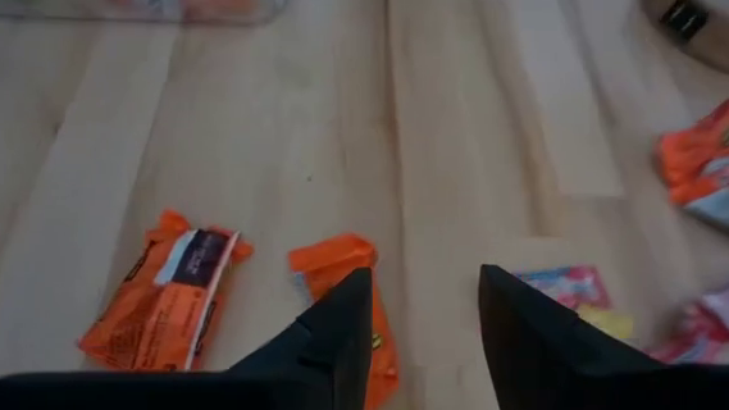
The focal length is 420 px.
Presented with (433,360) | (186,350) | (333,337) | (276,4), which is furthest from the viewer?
(276,4)

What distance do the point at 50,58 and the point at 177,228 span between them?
0.149m

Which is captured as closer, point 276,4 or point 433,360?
point 433,360

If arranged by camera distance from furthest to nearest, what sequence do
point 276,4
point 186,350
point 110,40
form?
point 276,4 > point 110,40 > point 186,350

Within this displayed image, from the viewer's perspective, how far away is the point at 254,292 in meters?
0.193

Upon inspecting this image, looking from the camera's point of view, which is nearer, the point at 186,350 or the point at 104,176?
the point at 186,350

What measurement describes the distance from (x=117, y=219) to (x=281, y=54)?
139mm

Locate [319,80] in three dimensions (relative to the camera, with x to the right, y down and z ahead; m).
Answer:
(-0.028, -0.077, 0.261)

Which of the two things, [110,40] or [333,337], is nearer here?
[333,337]

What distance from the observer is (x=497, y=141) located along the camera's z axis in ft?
0.819

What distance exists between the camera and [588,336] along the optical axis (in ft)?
0.216

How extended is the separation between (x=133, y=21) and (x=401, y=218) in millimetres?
216

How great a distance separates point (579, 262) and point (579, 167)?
63mm

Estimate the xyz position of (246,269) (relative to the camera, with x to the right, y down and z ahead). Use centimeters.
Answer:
(-5.6, 3.1, 19.8)

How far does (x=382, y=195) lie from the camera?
224 millimetres

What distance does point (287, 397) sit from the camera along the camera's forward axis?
4.3cm

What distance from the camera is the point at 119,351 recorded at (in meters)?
0.164

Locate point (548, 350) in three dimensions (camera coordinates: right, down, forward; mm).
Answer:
(29, 23, 64)

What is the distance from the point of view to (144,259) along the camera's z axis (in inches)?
7.29

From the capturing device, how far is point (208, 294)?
0.562 feet

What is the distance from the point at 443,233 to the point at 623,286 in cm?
9.7

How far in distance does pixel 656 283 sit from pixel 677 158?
8.3cm

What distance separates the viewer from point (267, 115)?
0.244 m
